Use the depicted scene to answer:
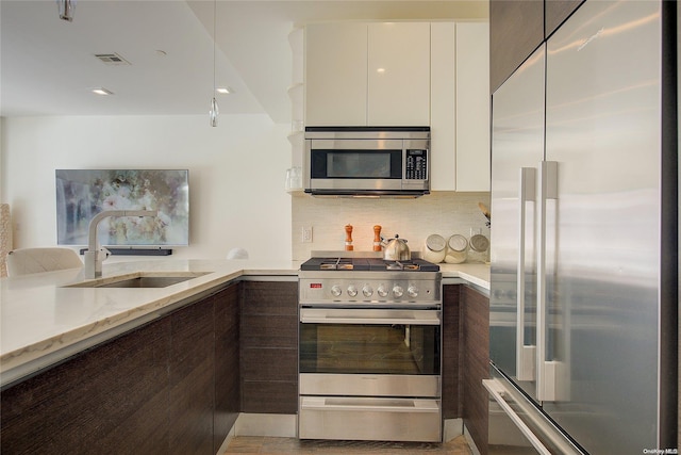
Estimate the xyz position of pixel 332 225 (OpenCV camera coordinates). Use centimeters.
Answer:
(-6, -2, 270)

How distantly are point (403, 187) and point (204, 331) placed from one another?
138 cm

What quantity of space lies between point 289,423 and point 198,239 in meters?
3.38

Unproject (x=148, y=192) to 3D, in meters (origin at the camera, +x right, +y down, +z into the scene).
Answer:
(-2.52, -0.46, 4.85)

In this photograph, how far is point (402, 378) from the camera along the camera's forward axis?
6.44ft

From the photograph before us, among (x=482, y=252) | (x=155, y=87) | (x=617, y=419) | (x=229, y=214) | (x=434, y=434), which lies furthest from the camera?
(x=229, y=214)

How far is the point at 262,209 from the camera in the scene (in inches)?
193

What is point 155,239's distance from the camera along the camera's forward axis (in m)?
4.82

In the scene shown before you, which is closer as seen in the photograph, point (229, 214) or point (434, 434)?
point (434, 434)

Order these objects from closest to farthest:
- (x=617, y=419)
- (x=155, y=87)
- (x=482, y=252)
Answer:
(x=617, y=419) → (x=482, y=252) → (x=155, y=87)

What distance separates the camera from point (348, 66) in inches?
90.2

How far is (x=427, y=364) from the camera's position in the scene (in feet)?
6.45

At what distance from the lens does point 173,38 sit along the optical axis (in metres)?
2.87

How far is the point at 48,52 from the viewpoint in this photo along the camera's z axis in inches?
124

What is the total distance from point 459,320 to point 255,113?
3.92 m

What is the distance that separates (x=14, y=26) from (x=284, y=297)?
291cm

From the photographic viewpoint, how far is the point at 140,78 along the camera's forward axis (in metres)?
3.65

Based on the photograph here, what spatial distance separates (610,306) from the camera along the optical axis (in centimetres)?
73

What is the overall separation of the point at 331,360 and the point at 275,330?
1.14 feet

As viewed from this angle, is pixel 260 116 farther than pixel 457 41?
Yes

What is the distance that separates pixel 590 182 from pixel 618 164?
87 mm

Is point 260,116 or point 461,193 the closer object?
point 461,193

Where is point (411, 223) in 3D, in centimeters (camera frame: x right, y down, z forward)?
(51, -3, 265)
